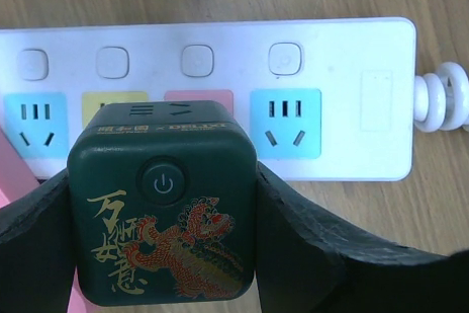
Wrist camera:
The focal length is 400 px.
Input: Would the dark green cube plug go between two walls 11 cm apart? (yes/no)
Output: Yes.
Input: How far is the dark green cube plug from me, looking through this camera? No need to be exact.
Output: 12 cm.
